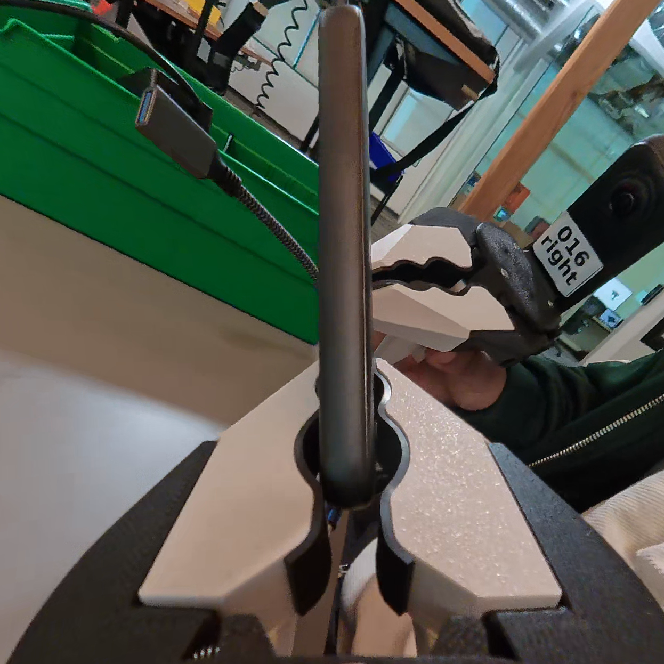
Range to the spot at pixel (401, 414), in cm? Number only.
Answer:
10.1
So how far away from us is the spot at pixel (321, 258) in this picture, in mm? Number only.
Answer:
98
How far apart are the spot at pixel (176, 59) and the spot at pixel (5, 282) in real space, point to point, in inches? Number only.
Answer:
158.3
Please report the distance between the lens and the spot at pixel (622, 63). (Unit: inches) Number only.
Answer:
178.8
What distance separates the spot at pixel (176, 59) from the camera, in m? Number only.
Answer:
3.659
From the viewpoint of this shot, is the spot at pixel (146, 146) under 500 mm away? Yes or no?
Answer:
yes
